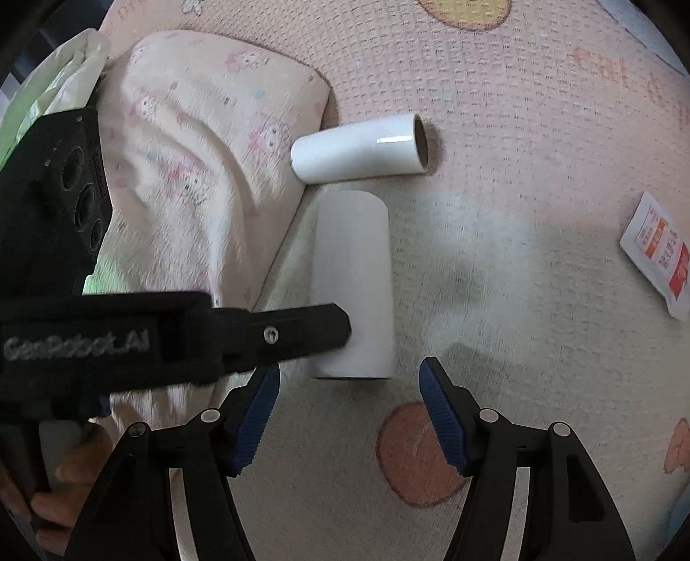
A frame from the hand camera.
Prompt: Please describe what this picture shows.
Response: The picture shows a black gripper positioned near two white cylindrical rolls lying on a patterned fabric surface.

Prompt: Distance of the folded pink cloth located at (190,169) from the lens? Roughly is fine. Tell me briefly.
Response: Around 17 centimeters.

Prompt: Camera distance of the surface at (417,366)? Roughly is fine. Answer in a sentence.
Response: That's 13 centimeters.

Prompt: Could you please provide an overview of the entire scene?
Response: Two white cylindrical rolls lie on a textured, patterned fabric, beside a pale pink cloth item with a printed design. A small white packet with red and orange markings lies on the right. Black gripper parts extend into view from the left and the bottom, and part of a person's hand is visible at the lower left.

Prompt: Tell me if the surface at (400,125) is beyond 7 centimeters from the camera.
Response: yes

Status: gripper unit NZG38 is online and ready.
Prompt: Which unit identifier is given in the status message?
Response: NZG38

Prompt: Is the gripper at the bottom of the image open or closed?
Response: It is open.

